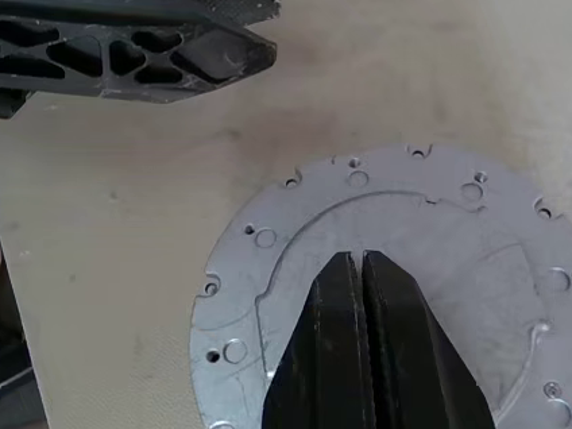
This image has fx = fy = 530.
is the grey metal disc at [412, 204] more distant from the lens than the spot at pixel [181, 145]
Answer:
No
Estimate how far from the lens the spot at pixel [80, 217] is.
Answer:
~169mm
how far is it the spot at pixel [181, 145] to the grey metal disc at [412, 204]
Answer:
~88mm
